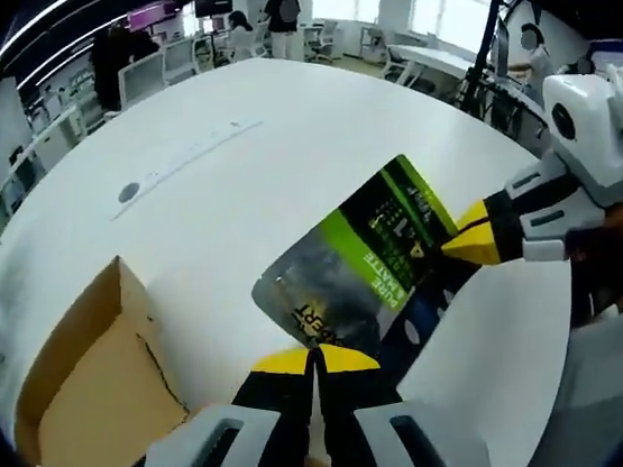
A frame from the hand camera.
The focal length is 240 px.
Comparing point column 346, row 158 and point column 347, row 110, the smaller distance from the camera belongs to point column 346, row 158.
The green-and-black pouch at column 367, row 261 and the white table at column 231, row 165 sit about 0.232m from each other.
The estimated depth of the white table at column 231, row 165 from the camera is 0.293m.
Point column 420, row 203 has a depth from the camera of 0.163m.
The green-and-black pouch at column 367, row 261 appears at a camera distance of 0.141m.
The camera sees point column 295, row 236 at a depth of 0.223m.
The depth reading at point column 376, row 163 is 0.295m.
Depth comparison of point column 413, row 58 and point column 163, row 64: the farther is point column 413, row 58.
